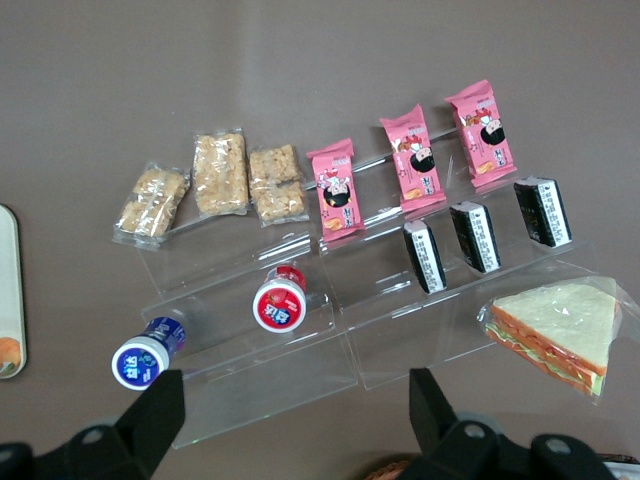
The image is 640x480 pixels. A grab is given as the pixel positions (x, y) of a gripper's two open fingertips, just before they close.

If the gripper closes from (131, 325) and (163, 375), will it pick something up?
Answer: Yes

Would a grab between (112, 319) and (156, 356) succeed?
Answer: No

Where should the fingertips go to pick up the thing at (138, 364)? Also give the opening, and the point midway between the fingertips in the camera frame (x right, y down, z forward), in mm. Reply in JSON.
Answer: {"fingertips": [[124, 331], [167, 369]], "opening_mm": 64, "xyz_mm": [-201, 125, 434]}

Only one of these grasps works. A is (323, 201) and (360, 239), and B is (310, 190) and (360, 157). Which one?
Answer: B

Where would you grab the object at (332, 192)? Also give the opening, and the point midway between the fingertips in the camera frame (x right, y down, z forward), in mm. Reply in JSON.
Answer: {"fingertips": [[311, 199], [361, 191]], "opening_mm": 68, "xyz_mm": [16, -60, 514]}

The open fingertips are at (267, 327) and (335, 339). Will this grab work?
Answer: No

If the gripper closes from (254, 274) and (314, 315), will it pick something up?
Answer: Yes

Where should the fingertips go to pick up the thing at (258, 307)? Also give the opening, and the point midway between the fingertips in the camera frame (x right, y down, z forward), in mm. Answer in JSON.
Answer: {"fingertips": [[248, 289], [314, 309]], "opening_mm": 76, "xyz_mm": [-47, 65, 428]}

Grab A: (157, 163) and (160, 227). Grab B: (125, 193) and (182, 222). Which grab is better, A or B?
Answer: B

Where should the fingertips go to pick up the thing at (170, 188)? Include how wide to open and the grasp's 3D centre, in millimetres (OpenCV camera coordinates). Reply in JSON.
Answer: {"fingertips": [[124, 195], [182, 218]], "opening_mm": 85, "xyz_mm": [-236, -46, 533]}

